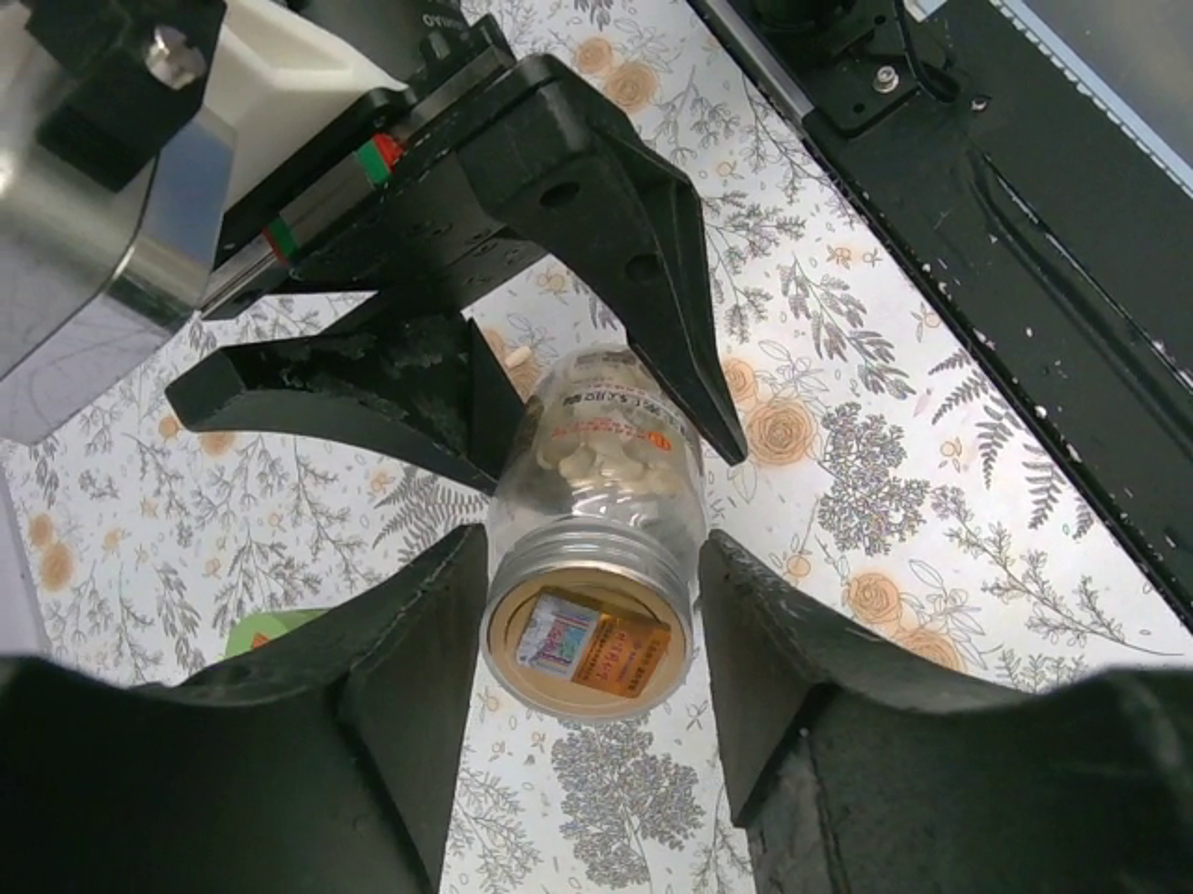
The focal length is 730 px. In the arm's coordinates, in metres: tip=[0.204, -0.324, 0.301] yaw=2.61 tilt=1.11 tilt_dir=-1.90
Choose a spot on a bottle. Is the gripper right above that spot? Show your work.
Bottle: at (599, 522)
Spot straight below the gripper: (589, 547)
Gap right in the image ~ 0.007 m
Gap up in the image ~ 0.004 m
Image right, in the arm's axes = (cos(yaw), sin(yaw)) = (cos(2.61), sin(2.61)) = (-0.862, 0.507)
Image up, in the arm's axes = (-sin(yaw), cos(yaw)) = (-0.507, -0.862)
Move = gap right * image right + gap up * image up = 0.007 * (-0.862, 0.507) + 0.004 * (-0.507, -0.862) = (-0.008, 0.000) m
Goal = tip + move = (0.204, -0.324) + (-0.008, 0.000) = (0.196, -0.324) m
Distance to move = sqrt((-0.008)**2 + 0.000**2) = 0.008 m
Lined up (within 0.02 m)? 0.008 < 0.02, so yes
